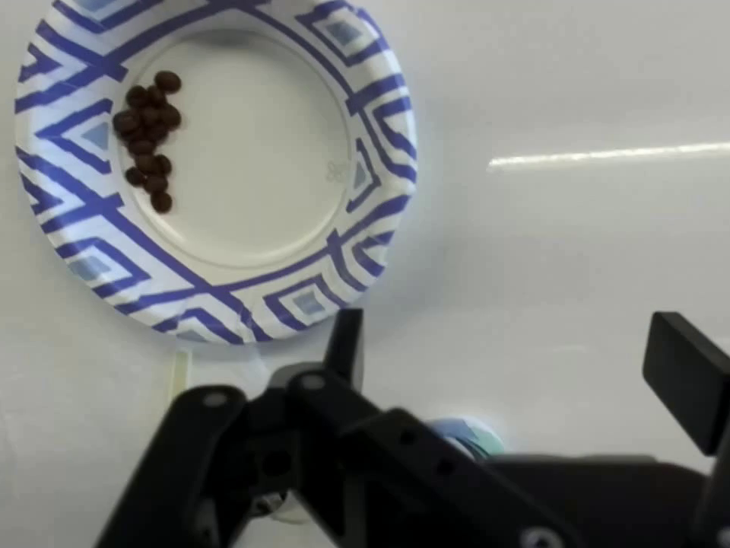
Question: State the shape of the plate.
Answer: The plate is round.

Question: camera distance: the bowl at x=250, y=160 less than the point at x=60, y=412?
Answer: Yep

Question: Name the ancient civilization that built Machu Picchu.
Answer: The Inca

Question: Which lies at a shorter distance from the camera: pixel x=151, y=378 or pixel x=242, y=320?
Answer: pixel x=242, y=320

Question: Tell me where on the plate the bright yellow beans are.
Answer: The beans are brown, on the plate's left side.

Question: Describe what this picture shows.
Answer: A black robotic gripper is over a shiny white surface, near a patterned paper plate with a small cluster of brown beans on it, and a bluish-green object is partly hidden behind the gripper.

